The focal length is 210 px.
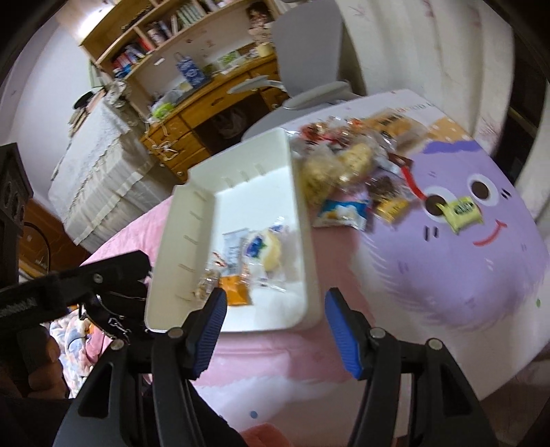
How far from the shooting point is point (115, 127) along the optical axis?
978 mm

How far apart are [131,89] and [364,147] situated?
1613mm

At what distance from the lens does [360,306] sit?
0.751 ft

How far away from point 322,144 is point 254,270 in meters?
0.207

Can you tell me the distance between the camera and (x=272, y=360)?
24.0cm

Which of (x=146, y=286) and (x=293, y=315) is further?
(x=146, y=286)

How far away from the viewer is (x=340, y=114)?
42.1cm

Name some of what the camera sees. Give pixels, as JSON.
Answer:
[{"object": "white plastic bin", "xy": [307, 241]}]

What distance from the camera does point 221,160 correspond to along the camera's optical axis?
37.8 centimetres

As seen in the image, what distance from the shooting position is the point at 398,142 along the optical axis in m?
0.285

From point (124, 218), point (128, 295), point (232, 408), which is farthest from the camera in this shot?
point (124, 218)

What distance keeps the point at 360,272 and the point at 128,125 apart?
1614 mm

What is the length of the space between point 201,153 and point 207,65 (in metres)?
0.757

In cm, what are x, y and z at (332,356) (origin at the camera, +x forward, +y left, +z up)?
(21.4, -6.6, -14.1)

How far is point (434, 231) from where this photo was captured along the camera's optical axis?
0.734 ft

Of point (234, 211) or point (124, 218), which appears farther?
point (124, 218)

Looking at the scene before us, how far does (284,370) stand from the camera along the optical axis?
0.227 metres

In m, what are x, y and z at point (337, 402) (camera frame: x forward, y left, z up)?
(0.182, -0.072, -0.192)
